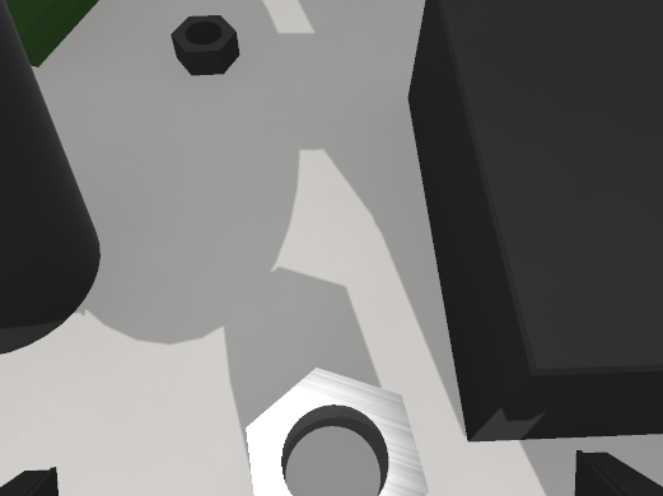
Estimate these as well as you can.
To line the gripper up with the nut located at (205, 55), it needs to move 4 centimeters left.
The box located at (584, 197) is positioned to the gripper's right.
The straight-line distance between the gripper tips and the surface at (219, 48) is 14 centimeters.
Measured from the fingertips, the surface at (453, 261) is 6 centimeters away.
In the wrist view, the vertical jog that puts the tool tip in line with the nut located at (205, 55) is 9 centimeters up.
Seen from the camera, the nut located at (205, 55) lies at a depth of 18 centimeters.
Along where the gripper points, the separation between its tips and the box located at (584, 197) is 2 centimeters.
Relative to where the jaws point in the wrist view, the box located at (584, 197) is 5 centimeters up.
